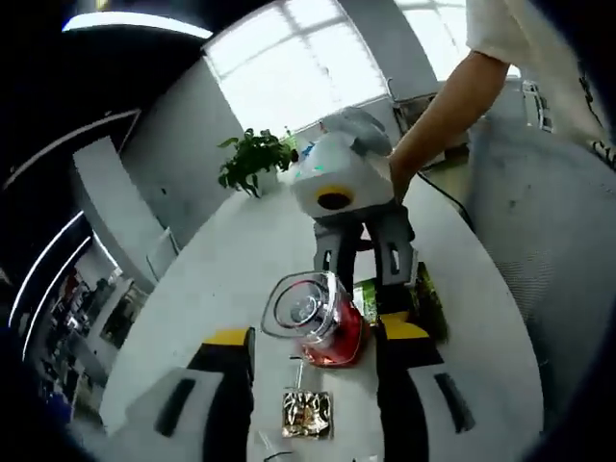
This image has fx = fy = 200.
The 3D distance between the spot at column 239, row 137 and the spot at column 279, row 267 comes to 2.36m.
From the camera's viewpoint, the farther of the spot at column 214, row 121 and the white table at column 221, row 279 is the spot at column 214, row 121.
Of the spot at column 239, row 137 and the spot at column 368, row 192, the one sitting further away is the spot at column 239, row 137.
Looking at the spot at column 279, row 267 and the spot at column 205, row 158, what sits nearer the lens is the spot at column 279, row 267.
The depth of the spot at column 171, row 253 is 1.12m.
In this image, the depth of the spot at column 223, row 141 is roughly 2.26m.
